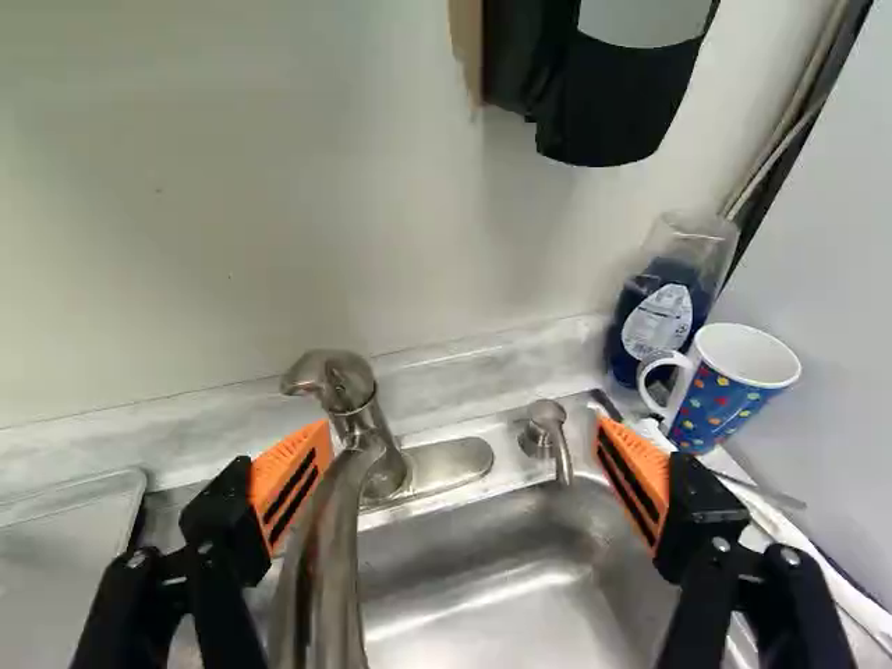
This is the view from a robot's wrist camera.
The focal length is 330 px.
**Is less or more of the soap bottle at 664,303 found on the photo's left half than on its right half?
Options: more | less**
less

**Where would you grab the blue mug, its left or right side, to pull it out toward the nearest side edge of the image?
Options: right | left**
right

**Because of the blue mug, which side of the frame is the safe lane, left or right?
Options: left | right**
left

